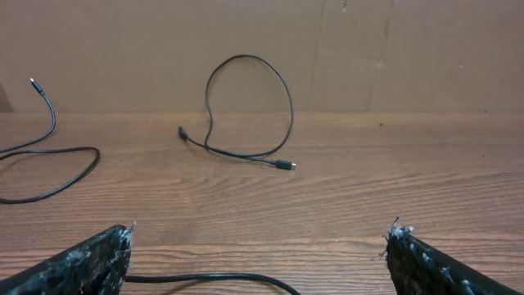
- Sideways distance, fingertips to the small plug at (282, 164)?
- 3.2 cm to the right
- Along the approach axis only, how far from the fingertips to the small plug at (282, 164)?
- Approx. 30.3 cm
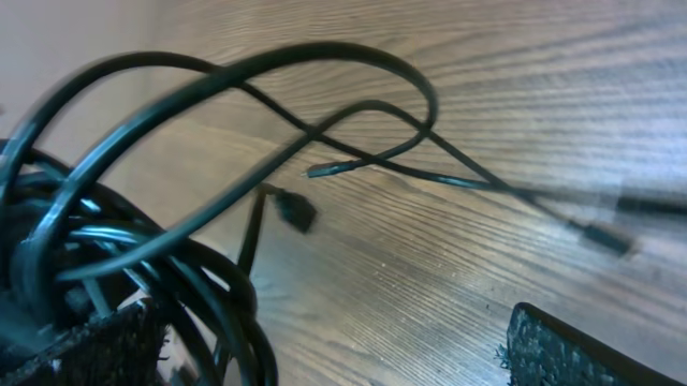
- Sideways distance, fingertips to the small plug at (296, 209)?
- 5.1 cm to the left
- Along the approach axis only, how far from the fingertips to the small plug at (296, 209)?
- Approx. 27.5 cm
